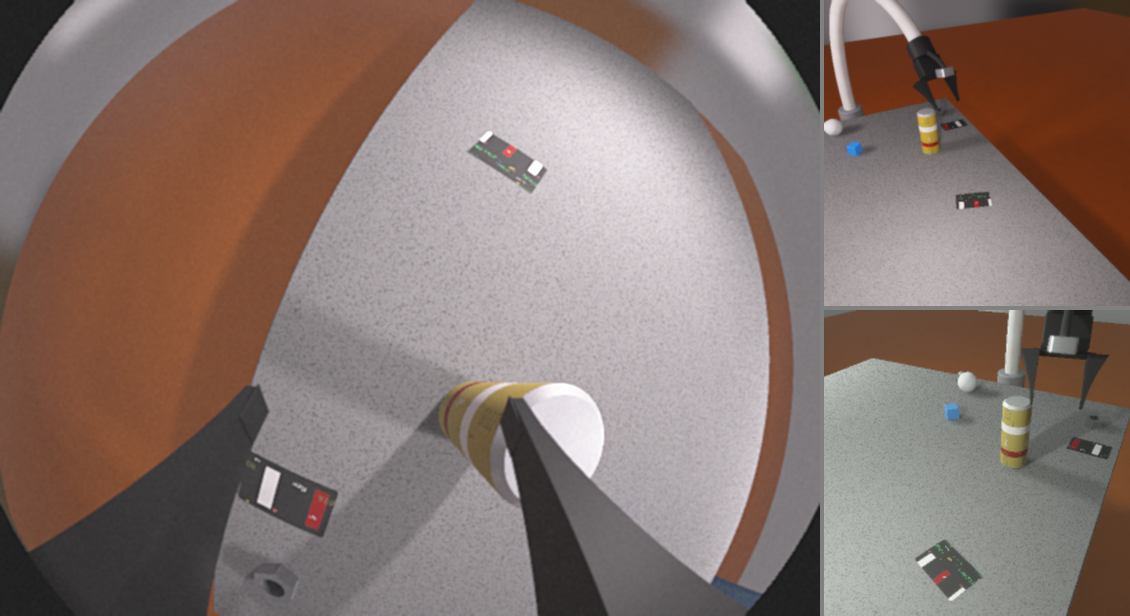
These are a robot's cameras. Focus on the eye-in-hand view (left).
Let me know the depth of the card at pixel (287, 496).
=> 0.189 meters.
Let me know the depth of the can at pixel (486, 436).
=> 0.098 meters.
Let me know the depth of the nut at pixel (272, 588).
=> 0.151 meters.
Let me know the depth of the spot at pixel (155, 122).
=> 1.106 meters.
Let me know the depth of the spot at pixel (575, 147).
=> 0.300 meters.
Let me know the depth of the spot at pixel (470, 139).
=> 0.287 meters.
